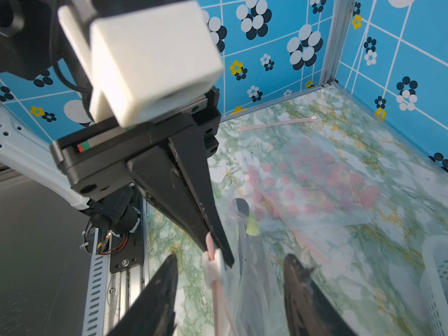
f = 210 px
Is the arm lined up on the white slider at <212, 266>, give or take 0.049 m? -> Yes
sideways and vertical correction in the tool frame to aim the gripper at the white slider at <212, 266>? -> Left by 0.008 m; down by 0.023 m
